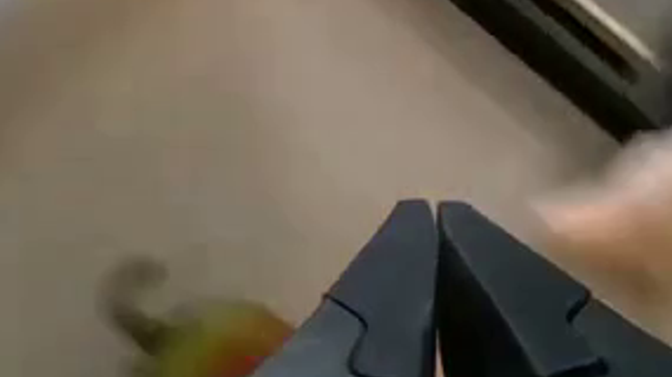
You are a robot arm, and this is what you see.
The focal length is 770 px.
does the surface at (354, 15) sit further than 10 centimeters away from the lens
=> Yes.
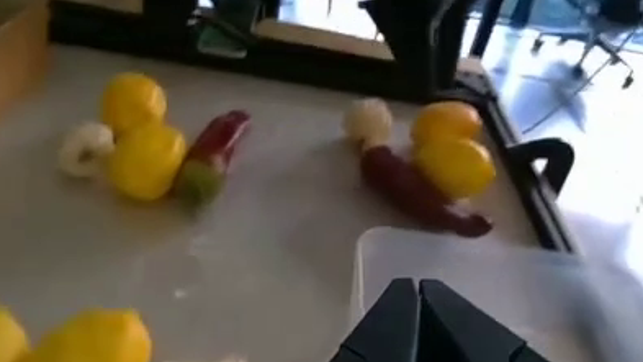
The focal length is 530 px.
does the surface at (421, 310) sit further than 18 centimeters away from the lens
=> No.
